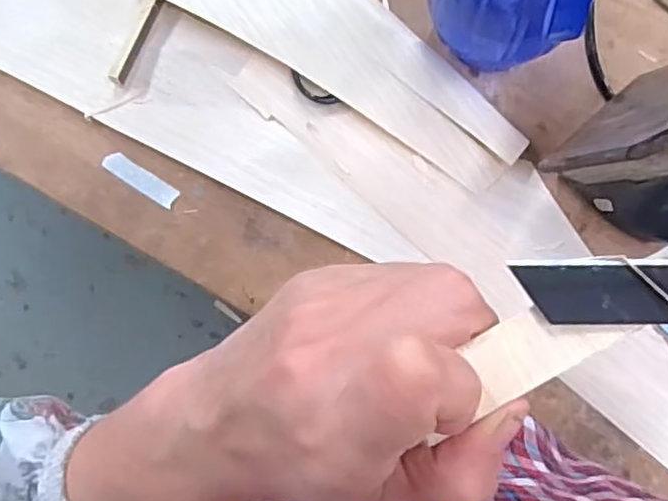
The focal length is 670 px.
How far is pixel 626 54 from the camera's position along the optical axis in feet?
2.012

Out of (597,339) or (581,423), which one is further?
(581,423)

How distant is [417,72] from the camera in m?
0.595

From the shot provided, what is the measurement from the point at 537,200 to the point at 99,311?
103.2 cm

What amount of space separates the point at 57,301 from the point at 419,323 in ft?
4.370

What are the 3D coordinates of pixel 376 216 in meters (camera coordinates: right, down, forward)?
(0.037, -0.031, 0.592)

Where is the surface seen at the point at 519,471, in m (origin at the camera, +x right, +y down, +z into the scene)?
(0.084, 0.100, 0.311)

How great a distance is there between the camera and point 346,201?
1.943 ft

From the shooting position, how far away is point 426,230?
590 millimetres

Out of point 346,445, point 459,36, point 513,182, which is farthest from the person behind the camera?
point 513,182

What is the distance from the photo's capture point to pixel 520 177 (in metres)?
0.593

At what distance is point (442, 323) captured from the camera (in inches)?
6.73

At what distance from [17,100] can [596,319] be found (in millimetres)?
594

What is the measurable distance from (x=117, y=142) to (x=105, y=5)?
0.449 ft

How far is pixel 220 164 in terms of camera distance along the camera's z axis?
60.5 centimetres

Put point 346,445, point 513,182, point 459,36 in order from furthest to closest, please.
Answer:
point 513,182 > point 459,36 > point 346,445

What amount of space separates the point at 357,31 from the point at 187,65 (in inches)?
6.34

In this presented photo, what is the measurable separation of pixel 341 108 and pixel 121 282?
35.82 inches

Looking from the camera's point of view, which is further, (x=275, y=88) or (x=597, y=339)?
(x=275, y=88)

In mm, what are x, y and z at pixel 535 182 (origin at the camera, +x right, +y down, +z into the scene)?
(177, -61, 593)

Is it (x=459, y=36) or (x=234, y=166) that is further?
(x=234, y=166)

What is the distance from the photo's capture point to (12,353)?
1.343 meters

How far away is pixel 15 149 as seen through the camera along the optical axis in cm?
61.8
